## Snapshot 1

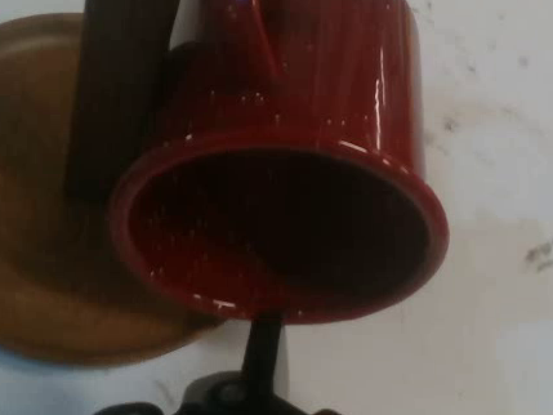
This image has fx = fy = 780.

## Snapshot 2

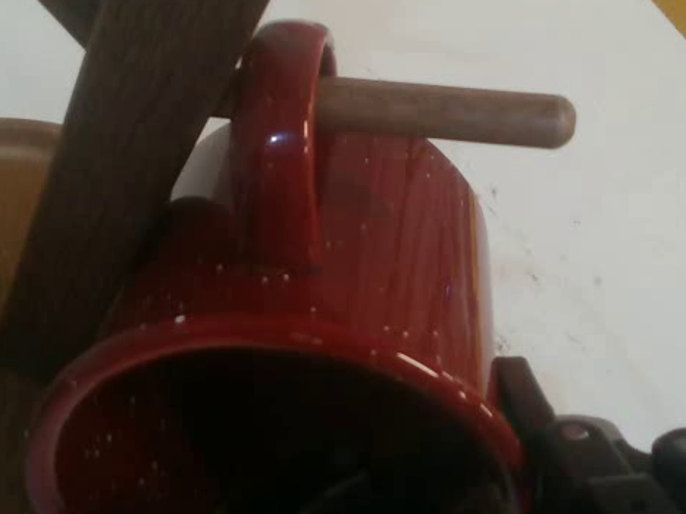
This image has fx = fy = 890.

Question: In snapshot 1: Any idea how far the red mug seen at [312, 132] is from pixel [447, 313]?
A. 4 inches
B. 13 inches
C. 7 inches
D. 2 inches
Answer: C

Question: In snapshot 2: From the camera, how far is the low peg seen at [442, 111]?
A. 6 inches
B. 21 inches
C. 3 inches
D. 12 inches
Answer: A

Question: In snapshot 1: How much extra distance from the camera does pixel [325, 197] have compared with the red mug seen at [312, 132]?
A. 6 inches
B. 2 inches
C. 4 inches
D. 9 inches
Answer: C

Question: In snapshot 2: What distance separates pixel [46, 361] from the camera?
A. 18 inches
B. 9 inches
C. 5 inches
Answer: B

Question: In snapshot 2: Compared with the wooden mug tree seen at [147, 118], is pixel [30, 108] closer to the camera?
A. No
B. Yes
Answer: A

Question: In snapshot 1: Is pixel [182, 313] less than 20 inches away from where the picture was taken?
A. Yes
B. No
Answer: A

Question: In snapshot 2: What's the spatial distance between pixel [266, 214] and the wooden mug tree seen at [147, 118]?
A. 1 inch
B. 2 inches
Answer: A

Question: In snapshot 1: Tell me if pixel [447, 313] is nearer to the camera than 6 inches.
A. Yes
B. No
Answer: B

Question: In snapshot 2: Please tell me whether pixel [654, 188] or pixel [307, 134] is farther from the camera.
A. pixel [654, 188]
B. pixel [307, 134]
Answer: A

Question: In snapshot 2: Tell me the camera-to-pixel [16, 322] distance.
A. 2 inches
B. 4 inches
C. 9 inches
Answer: C

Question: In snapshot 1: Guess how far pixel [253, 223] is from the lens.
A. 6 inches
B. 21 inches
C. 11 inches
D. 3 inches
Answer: C

